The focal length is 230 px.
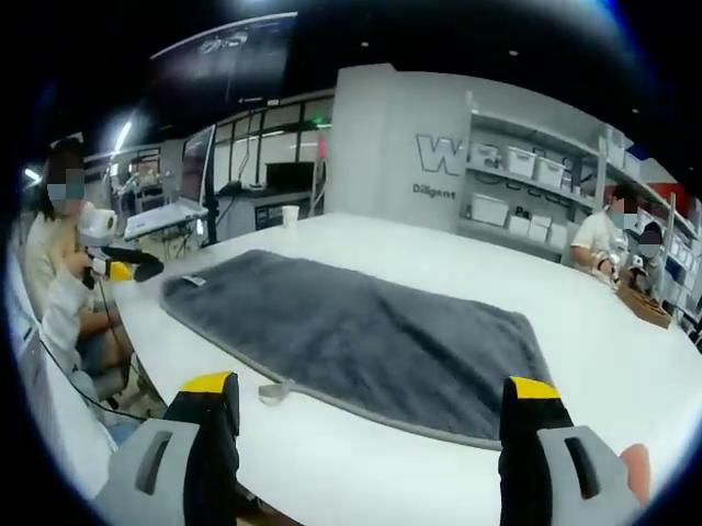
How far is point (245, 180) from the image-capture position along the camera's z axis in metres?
4.003

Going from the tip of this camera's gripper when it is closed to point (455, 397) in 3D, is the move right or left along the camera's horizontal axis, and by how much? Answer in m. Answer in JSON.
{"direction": "right", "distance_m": 0.096}

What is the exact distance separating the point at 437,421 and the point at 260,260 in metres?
0.513

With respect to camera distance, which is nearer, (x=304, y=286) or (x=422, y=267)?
(x=304, y=286)

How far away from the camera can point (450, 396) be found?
22.9 cm

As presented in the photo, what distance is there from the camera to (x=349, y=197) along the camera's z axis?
2848 millimetres

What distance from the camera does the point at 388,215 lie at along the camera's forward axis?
2.876m

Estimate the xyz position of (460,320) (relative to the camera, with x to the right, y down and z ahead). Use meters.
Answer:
(0.169, 0.083, 0.377)

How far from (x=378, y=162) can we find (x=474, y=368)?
2.742m

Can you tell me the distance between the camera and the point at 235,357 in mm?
256

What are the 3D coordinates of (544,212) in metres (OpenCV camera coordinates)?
(2.189, -0.739, 2.106)

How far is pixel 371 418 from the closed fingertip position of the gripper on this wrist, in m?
0.122

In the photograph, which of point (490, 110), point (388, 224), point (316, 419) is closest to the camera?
point (316, 419)

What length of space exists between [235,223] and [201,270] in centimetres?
205.6

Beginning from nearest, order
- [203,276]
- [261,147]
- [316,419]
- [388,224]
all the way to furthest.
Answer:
[316,419] < [203,276] < [388,224] < [261,147]

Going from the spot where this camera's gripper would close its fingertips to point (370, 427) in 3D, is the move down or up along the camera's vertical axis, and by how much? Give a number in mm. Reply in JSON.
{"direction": "down", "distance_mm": 100}

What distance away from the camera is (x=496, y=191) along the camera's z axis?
2282 millimetres

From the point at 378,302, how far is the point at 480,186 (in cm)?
258.0

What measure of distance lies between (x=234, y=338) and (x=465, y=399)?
31.5 centimetres

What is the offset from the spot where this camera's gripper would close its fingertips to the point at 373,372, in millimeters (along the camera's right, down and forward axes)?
(1, 65, 136)

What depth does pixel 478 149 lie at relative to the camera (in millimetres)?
1839

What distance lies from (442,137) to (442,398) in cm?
286.1

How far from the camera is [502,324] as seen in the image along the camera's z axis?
368 mm

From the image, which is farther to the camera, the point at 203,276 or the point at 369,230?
the point at 369,230

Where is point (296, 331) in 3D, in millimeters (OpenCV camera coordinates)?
(-97, 85, 320)

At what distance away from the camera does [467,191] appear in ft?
7.933

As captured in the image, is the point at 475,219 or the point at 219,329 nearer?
the point at 219,329
